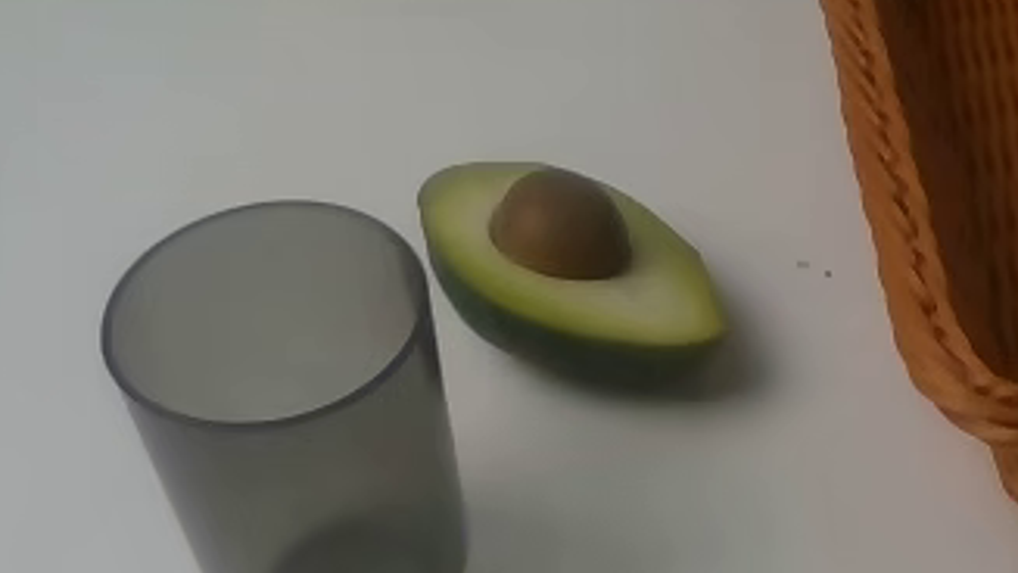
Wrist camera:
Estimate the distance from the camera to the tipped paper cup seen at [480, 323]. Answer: Can't see any tipped paper cup
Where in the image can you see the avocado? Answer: [574, 275]
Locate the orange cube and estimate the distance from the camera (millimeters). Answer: Not in frame
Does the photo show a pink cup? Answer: No
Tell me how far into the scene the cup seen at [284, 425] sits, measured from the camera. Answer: 381mm
